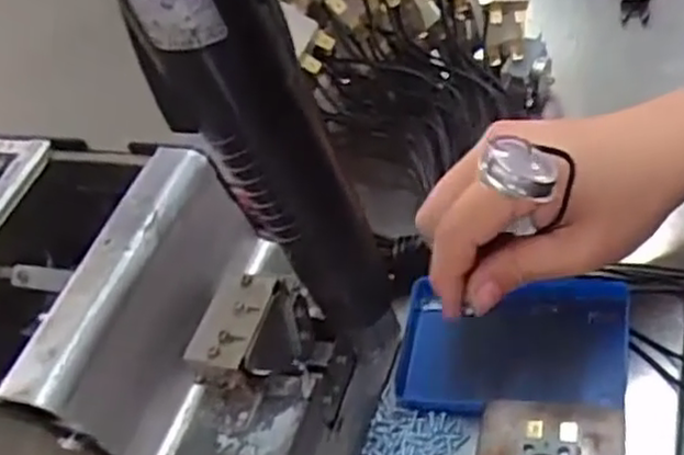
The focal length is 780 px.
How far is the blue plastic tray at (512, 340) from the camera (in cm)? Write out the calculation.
Edges: (401, 347), (628, 347)
Actual span ≈ 11.6 cm
Apparent span = 628 − 401 = 227 px
Distance = focal length × actual span ÷ apparent span = 780 × 11.6 ÷ 227 = 39.9 cm
